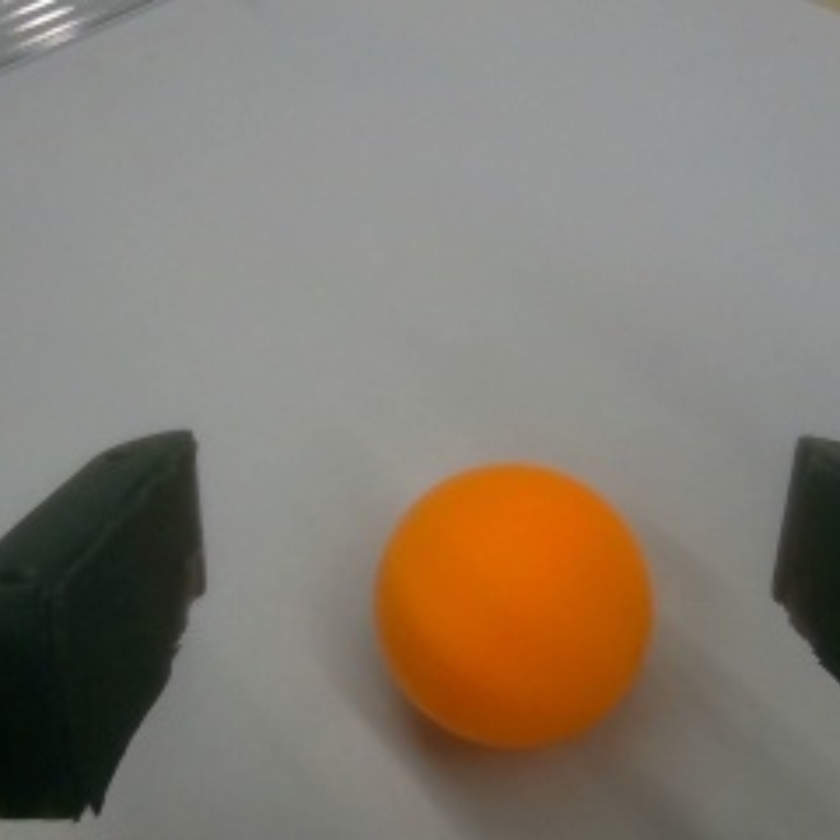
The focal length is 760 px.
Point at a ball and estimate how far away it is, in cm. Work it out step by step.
Pixel: (516, 600)
Opposite edges: (497, 468), (532, 746)
Size in pixels = sqrt((532 - 497)^2 + (746 - 468)^2) = 280 px
Actual size ≈ 3.9 cm
Depth = focal length * actual size / size in pixels = 760 * 3.9 / 280 = 10.6 cm
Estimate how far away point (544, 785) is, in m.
0.12
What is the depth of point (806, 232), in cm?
18.6
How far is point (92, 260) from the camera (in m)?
0.19
